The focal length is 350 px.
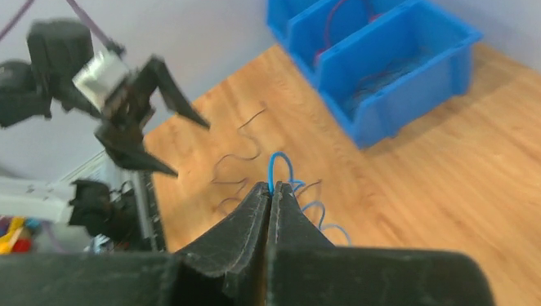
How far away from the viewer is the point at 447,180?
0.52m

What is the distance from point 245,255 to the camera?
7.6 cm

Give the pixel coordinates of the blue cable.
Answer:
[271,175]

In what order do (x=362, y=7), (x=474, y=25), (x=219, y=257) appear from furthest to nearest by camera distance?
(x=362, y=7) > (x=474, y=25) > (x=219, y=257)

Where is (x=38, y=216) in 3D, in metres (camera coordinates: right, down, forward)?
(-0.403, 0.111, 0.619)

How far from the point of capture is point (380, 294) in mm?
31

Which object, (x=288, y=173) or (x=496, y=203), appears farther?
(x=288, y=173)

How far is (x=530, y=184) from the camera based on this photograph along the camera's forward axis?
0.46 metres

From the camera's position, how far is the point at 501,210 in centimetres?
46.3

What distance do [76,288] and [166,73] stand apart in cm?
49.0

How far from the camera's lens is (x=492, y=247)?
444 millimetres

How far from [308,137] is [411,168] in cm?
20.7

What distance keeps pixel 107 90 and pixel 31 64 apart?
147mm

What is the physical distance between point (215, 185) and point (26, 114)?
0.35 m

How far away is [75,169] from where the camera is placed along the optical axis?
38.45 inches

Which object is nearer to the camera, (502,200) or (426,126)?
(502,200)

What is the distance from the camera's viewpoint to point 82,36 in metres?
0.44

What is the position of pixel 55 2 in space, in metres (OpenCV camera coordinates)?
(-0.430, -0.304, 0.710)
